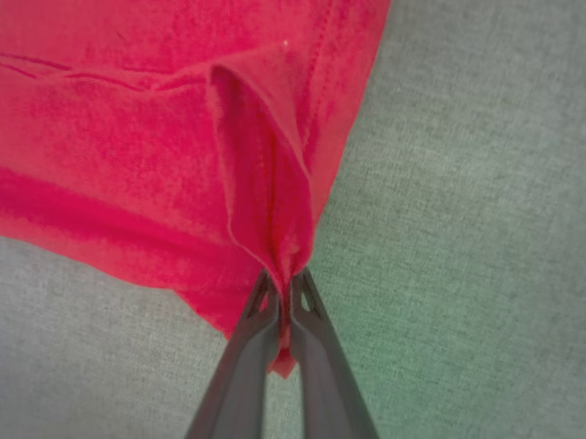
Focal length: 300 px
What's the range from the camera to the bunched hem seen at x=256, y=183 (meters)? I'd say 0.098 m.
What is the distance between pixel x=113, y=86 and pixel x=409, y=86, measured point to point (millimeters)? Around 103 mm.
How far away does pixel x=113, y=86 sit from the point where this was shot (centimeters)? Roughly 9.8 cm from the viewpoint.
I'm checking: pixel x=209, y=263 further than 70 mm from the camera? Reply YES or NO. YES
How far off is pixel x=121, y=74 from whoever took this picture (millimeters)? Somewhere near 99 mm.
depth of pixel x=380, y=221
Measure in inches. 4.4 in.
